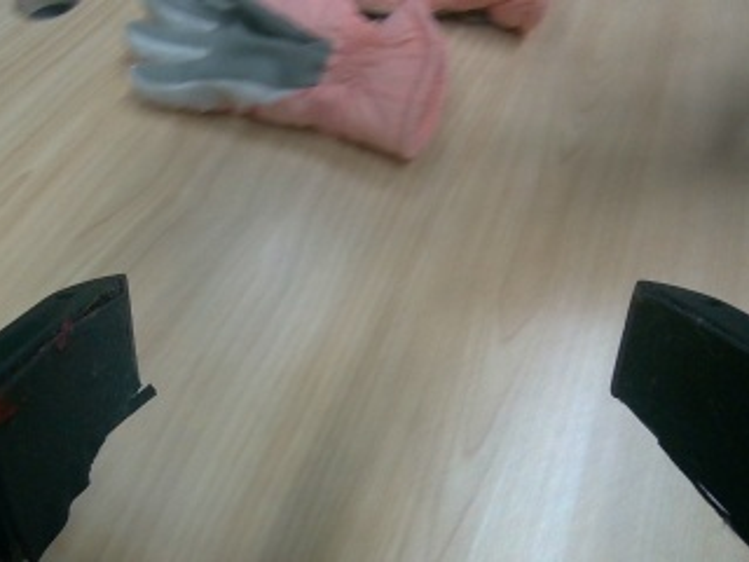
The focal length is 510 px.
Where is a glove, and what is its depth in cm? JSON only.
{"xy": [296, 64], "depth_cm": 28.9}
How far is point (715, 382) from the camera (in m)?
0.071
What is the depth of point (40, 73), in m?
0.342
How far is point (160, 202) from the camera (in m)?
0.287
